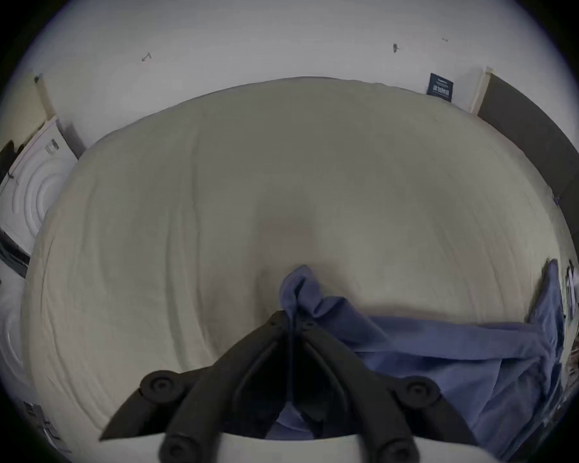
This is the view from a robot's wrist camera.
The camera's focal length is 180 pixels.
Which lies at the greater depth: the spot at pixel (300, 145) or the spot at pixel (256, 349)?
Options: the spot at pixel (256, 349) | the spot at pixel (300, 145)
the spot at pixel (300, 145)
Distance from the spot at pixel (263, 127) to the spot at pixel (217, 315)?
Options: 445 millimeters | 256 millimeters | 774 millimeters
256 millimeters
Determine whether the spot at pixel (263, 127) is located at a distance greater than 500 millimeters from the camera.
Options: Yes | No
No
Need the farther of the spot at pixel (390, 237) and the spot at pixel (401, 106) from the camera.
Options: the spot at pixel (401, 106) | the spot at pixel (390, 237)
the spot at pixel (401, 106)
What's the distance to the spot at pixel (354, 170) from the camera position?
Options: 89 millimeters | 740 millimeters | 180 millimeters | 365 millimeters
180 millimeters
